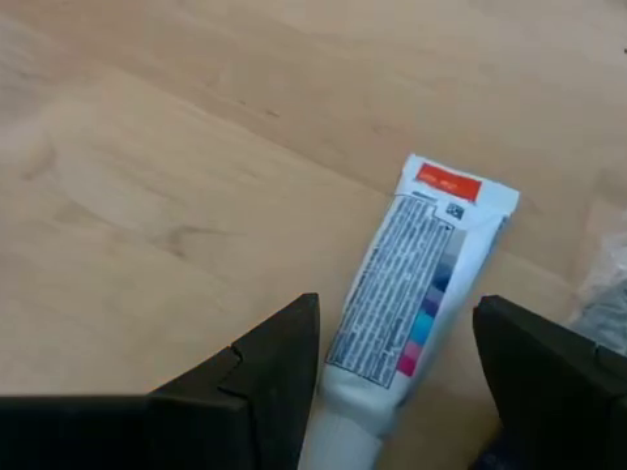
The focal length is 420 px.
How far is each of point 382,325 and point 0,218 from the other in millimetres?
109

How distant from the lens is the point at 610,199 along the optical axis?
5.04 inches

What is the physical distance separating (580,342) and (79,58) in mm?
165

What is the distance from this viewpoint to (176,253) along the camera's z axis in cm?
12.2

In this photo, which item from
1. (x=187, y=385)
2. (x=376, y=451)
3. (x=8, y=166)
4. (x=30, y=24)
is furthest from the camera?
(x=30, y=24)

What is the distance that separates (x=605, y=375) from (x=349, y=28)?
0.14 metres

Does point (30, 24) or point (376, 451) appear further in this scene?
point (30, 24)

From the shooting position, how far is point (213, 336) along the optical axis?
11.3cm

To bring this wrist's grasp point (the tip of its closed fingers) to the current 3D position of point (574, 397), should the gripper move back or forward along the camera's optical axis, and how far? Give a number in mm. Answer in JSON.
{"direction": "back", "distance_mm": 45}

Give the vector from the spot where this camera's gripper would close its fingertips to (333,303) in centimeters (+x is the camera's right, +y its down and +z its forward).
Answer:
(-1.5, 0.0, 0.9)

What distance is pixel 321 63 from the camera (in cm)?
14.7

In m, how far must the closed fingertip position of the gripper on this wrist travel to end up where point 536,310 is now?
0.04

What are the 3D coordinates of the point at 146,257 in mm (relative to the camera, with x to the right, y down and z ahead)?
(-46, 6, 121)

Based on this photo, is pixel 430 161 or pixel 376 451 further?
pixel 430 161

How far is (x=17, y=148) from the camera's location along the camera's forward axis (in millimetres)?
134

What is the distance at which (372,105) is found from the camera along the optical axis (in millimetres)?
141

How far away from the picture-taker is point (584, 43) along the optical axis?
0.501 ft

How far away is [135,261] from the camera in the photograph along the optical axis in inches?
4.76

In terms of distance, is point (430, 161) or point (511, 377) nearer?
point (511, 377)

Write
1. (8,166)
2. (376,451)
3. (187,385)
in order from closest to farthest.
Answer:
(187,385)
(376,451)
(8,166)

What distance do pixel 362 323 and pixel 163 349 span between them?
0.05 meters

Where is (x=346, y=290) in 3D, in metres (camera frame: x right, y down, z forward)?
(0.009, 0.015, 0.118)

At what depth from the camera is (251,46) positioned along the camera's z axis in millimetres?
150

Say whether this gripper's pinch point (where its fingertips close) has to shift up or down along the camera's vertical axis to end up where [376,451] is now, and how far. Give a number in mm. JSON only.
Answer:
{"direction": "down", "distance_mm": 33}

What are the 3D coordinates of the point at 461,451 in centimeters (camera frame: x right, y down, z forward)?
(3.7, 5.4, 10.2)

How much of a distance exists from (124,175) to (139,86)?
0.03 m
